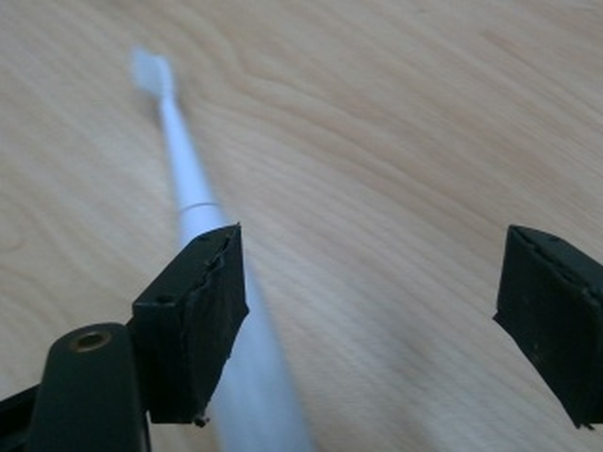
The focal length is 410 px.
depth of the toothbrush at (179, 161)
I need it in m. about 0.169 meters
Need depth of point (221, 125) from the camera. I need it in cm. about 18.4 centimeters
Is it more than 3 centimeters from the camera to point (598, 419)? yes
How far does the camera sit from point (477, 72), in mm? about 199 millimeters
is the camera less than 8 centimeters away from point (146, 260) no
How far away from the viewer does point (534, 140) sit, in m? about 0.181 meters
